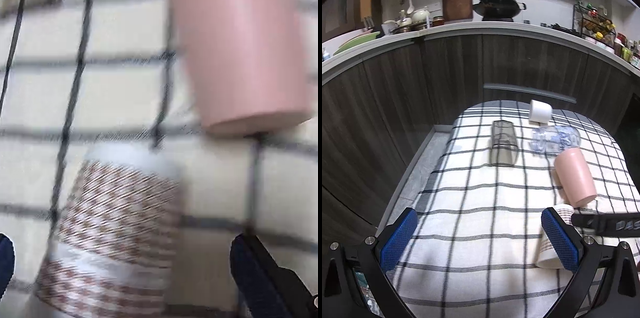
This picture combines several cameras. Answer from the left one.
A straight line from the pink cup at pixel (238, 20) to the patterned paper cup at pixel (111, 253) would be 12 cm long.
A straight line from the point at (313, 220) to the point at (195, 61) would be 11 cm long.
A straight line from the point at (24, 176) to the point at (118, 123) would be 8 cm long.
